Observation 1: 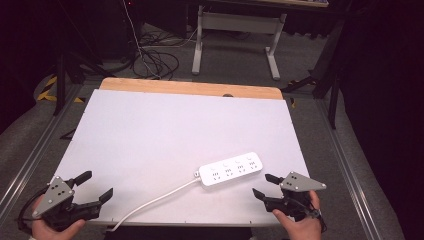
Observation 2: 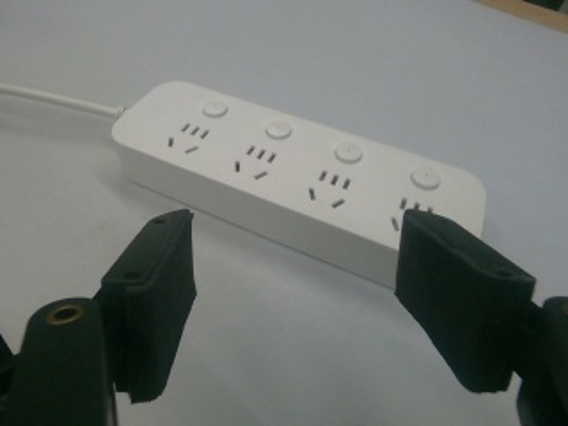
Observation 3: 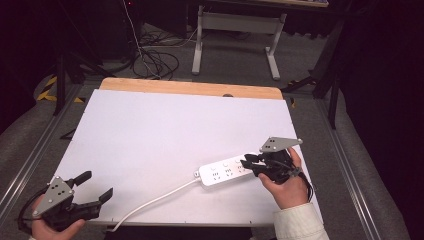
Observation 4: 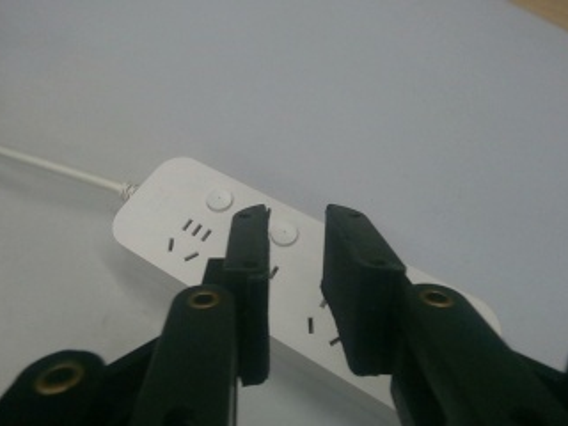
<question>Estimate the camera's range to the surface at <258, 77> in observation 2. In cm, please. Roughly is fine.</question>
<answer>Approximately 31 centimeters</answer>
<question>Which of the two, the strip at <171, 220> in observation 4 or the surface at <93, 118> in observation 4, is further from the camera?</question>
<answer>The surface at <93, 118> in observation 4</answer>
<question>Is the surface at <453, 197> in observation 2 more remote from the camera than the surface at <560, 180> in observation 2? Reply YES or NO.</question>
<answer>NO</answer>
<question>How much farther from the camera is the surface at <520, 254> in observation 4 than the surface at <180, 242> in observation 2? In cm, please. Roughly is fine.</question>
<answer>16 centimeters</answer>
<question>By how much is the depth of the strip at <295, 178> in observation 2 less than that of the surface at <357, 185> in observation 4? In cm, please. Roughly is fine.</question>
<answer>7 centimeters</answer>
